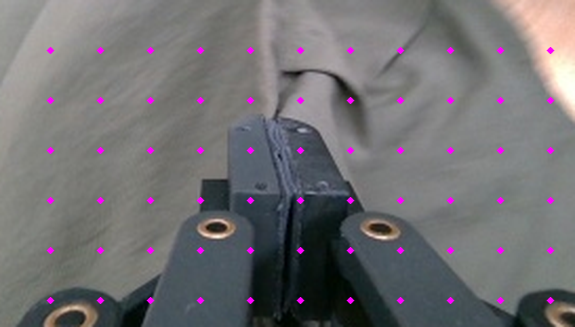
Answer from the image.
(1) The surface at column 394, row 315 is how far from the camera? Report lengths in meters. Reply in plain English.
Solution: It's 0.060 m away.
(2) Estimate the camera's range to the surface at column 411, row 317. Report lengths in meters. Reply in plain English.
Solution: Around 0.060 m.
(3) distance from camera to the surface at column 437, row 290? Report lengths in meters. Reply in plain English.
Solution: I'd say 0.064 m.
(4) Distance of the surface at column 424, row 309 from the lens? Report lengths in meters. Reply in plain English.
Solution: 0.061 m, roughly.
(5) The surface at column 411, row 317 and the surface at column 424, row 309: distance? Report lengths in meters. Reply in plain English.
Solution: Around 0.002 m, point to point.
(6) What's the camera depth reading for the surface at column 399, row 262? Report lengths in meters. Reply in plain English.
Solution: It's 0.069 m away.
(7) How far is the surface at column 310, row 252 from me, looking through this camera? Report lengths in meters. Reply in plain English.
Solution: Somewhere near 0.084 m.
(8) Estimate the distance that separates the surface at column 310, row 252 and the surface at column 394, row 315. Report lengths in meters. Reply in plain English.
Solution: Around 0.026 m, point to point.
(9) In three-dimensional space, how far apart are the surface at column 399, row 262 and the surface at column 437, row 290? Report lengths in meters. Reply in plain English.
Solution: It comes to 0.007 m.
